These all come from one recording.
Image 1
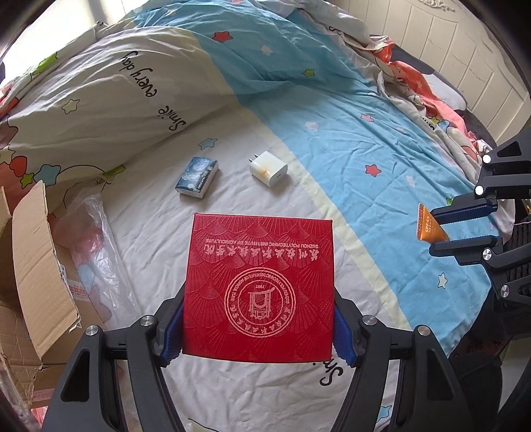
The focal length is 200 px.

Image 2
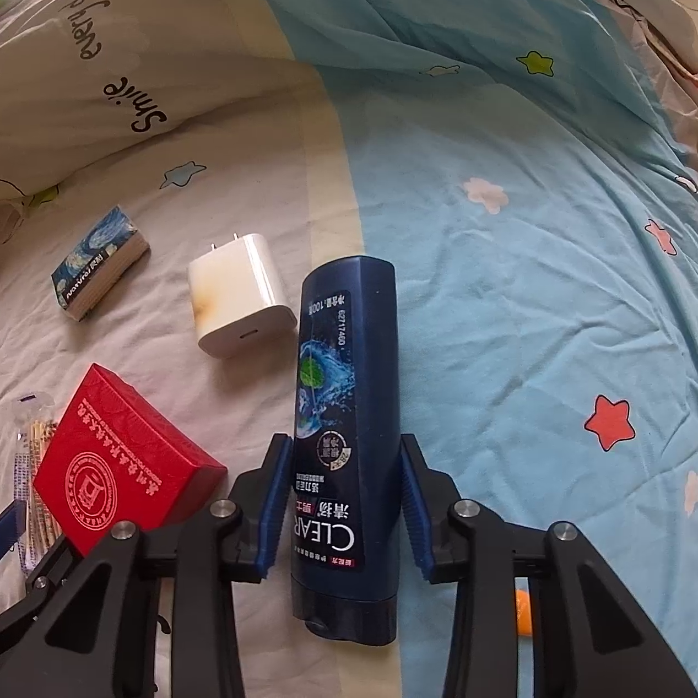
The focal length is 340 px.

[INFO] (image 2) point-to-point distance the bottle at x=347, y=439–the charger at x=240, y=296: 7.2 centimeters
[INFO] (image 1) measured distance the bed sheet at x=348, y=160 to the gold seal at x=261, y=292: 32.3 centimeters
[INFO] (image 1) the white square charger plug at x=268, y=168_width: 4.9 centimeters
